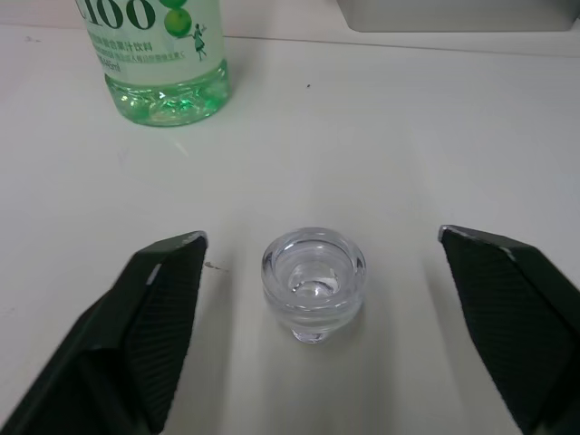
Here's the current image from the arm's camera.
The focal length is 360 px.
Question: Distance of the surface at (280, 217) from the lens? Give it in m. Number only.
Answer: 0.142

Question: Does the camera see the surface at (171, 397) from a shorter distance than the surface at (144, 91)?
Answer: yes

Question: Is the surface at (238, 165) further back in the scene than the surface at (236, 246)?
Answer: yes

Question: Distance from camera: which is greater, the surface at (305, 201) or the surface at (324, 290)?
Answer: surface at (305, 201)

Question: Could you tell me how far apart the surface at (238, 165) and the surface at (171, 397) really are? Give it in m. Number only.
Answer: 0.109

Question: I need the actual distance from the surface at (236, 246) to the surface at (144, 91), not the on-screen one. Give it in m. Number only.
Answer: 0.092

Question: How far does the surface at (324, 290) sit from the surface at (305, 201)? Give it in m. Number only.
Answer: 0.045

